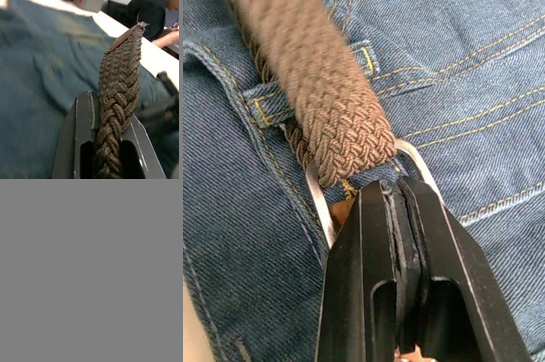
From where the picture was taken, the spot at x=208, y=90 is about 0.114 metres away.
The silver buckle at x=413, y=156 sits 0.106 metres from the camera.
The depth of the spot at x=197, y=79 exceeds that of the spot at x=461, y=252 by 0.053 metres.
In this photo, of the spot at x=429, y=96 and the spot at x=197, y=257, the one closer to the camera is the spot at x=197, y=257.
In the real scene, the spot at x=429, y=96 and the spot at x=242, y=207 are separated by 0.085 metres, point to point.
